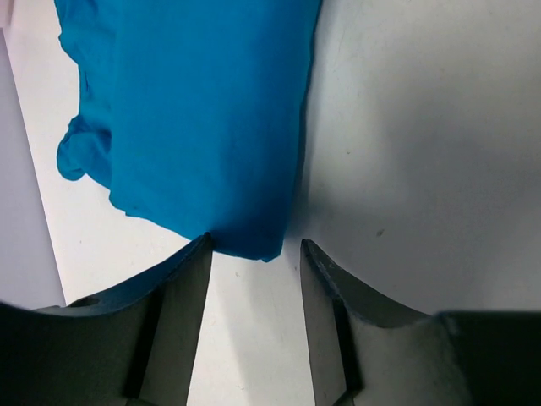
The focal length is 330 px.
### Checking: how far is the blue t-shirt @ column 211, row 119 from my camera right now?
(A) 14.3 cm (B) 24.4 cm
(A)

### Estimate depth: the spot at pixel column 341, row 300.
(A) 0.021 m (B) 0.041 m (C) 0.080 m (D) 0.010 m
(C)

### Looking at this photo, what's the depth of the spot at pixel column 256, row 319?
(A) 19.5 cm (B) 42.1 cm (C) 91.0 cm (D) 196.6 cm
(A)

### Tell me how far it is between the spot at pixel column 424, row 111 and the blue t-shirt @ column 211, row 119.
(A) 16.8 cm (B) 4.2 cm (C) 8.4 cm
(C)

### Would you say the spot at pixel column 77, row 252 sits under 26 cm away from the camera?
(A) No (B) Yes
(A)

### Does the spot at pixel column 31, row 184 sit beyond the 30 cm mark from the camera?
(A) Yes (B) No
(A)

